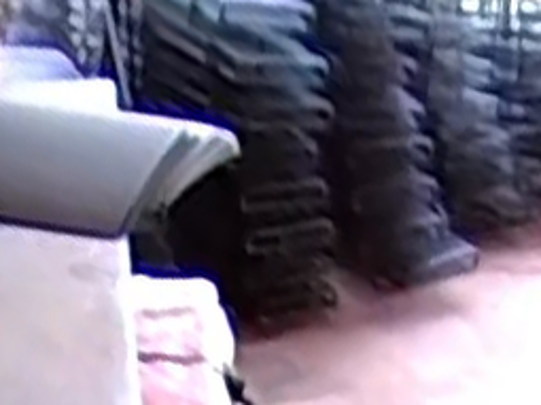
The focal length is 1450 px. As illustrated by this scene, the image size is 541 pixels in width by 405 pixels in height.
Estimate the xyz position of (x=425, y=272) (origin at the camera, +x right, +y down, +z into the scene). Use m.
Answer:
(0.217, 0.098, 2.026)

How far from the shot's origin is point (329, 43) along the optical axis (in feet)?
6.024

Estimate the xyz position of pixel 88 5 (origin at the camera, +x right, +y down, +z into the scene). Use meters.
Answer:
(-0.259, -0.281, 2.094)

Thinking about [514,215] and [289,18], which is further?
[514,215]

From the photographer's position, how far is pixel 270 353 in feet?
6.505

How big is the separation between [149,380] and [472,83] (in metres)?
1.164

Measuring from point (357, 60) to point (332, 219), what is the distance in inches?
9.52

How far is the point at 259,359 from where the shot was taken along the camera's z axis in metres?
1.979

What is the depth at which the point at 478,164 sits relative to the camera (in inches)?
86.54

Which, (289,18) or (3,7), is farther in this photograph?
(3,7)

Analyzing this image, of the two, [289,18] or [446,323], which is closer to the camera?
[289,18]

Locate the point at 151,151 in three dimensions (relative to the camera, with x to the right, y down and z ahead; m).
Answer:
(-0.094, -0.040, 1.157)

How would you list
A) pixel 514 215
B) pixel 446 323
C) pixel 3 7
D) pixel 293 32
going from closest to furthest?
pixel 293 32 → pixel 446 323 → pixel 514 215 → pixel 3 7

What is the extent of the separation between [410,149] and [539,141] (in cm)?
29.7

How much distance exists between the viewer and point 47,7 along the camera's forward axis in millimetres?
2381

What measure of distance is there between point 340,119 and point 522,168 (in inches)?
18.08

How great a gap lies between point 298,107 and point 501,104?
495 mm

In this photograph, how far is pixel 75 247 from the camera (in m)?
1.067

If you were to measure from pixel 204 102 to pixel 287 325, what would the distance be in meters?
0.331

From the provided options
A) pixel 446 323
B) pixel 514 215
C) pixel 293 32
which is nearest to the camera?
pixel 293 32

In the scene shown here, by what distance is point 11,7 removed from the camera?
253.6cm

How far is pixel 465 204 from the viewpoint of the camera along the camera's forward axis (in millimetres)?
2208

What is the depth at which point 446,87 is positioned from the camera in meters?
2.099
